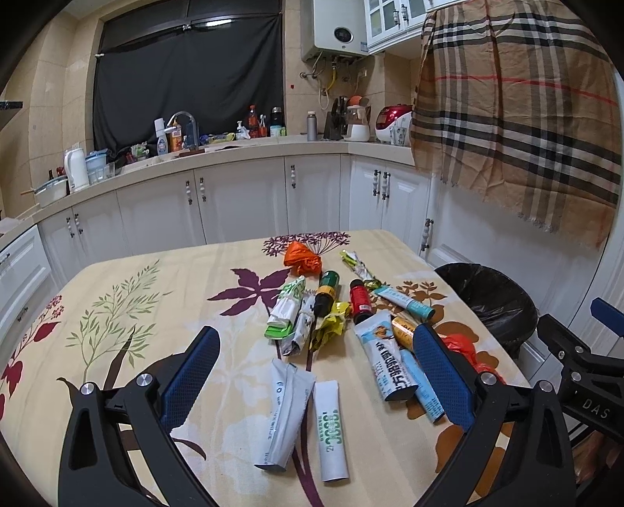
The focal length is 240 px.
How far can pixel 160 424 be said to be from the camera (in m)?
0.045

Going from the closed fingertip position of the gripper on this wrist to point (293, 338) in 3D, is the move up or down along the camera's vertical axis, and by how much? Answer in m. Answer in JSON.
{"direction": "down", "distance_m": 0.036}

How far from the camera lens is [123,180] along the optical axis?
2.637ft

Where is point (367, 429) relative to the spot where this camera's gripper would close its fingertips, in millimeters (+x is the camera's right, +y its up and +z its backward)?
(42, -99, -23)

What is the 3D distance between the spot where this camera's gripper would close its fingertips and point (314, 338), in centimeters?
10.3

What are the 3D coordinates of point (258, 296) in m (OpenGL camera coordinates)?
(-0.075, -0.046, -0.310)

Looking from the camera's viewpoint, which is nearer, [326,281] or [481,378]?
[481,378]

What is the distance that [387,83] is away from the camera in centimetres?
114.5

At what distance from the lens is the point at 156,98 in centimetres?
107.7

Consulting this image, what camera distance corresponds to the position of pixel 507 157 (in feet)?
1.182

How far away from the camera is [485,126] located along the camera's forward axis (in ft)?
1.258

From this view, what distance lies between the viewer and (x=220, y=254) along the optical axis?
16.65 inches

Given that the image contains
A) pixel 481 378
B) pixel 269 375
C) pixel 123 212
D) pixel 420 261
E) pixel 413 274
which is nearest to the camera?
pixel 481 378

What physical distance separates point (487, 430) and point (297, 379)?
0.170 metres

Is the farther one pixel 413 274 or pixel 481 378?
pixel 413 274

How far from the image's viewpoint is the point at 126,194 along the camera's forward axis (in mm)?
852

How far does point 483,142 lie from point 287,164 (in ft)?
2.871

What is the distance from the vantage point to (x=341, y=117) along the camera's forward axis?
1.326m

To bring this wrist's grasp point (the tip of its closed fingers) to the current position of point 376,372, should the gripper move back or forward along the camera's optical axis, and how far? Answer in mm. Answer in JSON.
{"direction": "forward", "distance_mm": 55}

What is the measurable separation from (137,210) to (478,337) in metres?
1.300

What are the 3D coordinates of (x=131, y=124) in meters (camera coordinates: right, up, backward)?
(-1.283, 0.958, -1.079)

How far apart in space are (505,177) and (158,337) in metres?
0.693

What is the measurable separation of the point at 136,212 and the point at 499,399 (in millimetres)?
1297

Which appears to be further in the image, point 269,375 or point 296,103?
point 296,103

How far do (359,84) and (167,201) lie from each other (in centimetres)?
148.2

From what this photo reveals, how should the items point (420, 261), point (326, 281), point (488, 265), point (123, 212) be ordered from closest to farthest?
1. point (326, 281)
2. point (420, 261)
3. point (488, 265)
4. point (123, 212)

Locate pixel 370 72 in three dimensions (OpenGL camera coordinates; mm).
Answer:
(373, 1276, -1210)
